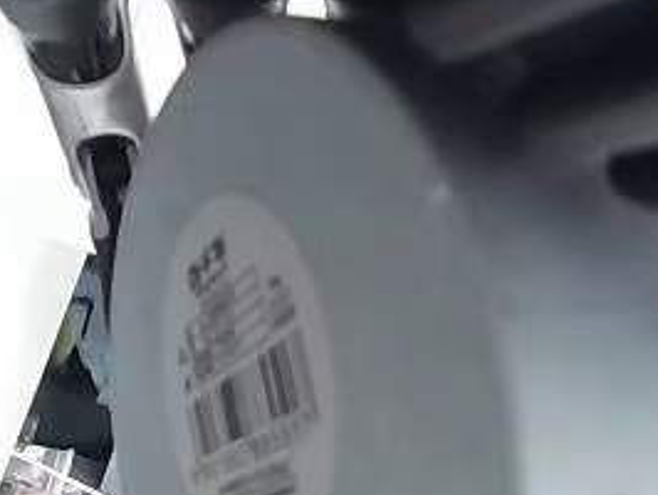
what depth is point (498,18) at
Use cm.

5.8 centimetres

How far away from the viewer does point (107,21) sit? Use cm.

10.7 centimetres

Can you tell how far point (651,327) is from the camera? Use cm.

5.9 centimetres

